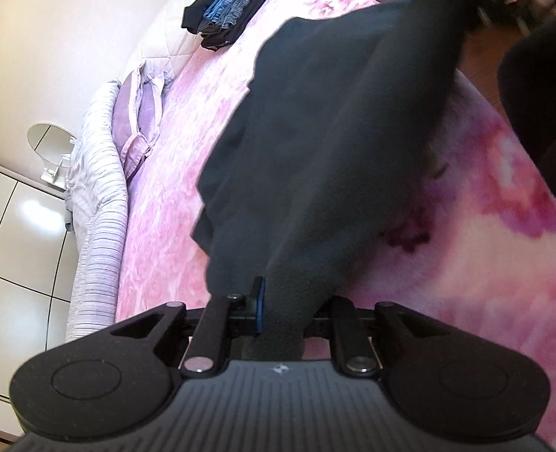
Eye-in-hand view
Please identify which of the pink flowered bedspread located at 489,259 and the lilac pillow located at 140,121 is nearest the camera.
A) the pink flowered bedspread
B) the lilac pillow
A)
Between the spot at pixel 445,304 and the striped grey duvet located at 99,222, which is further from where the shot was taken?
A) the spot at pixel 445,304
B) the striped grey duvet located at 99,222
B)
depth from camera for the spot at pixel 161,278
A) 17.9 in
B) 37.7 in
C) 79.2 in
A)
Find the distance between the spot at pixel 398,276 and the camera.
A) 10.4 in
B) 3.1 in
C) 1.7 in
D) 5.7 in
D)
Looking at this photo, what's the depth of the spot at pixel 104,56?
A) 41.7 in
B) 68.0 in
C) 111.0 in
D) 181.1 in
A)
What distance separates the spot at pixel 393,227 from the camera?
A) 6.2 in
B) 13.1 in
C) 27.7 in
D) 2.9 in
A)
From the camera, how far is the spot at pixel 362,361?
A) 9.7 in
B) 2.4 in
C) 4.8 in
B)
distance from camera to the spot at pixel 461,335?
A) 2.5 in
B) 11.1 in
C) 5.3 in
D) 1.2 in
A)
